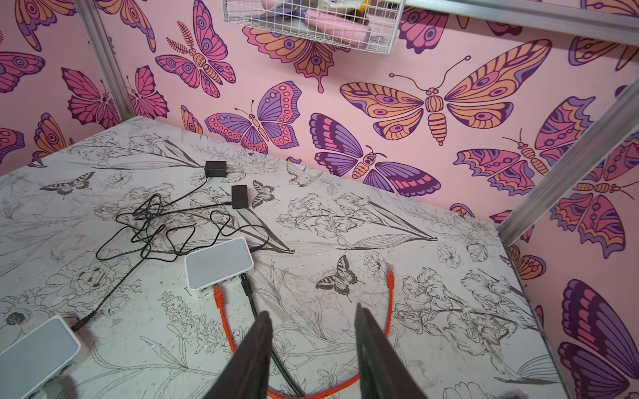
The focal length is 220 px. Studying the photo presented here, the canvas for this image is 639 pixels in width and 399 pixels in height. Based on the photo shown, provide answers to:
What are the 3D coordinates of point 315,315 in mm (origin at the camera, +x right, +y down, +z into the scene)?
(3, 186, 367)

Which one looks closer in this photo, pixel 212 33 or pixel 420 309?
pixel 420 309

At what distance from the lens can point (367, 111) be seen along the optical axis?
546mm

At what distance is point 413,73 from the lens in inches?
18.79

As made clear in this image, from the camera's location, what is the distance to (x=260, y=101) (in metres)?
0.613

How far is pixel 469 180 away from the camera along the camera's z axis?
56.3 cm

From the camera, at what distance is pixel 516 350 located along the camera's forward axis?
37.0 centimetres

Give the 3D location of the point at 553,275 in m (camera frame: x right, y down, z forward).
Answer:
(0.489, 0.154, 0.458)

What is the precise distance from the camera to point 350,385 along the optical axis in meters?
0.307

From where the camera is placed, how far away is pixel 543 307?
0.461 m

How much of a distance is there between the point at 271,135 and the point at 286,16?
32.5 centimetres

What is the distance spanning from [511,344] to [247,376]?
1.660 ft

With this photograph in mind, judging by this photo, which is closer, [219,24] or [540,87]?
[540,87]

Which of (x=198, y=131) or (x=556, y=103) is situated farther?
(x=198, y=131)

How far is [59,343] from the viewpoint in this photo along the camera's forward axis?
28.0 centimetres

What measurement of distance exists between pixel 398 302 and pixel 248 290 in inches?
10.34

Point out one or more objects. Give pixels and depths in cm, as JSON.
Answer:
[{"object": "switch", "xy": [218, 264], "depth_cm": 38.4}, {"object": "orange plug", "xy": [218, 293], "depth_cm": 35.8}, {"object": "loose plug", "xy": [389, 276], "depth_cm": 42.6}, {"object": "black plug", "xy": [246, 281], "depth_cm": 37.4}]

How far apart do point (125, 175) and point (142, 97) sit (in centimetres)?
33.3
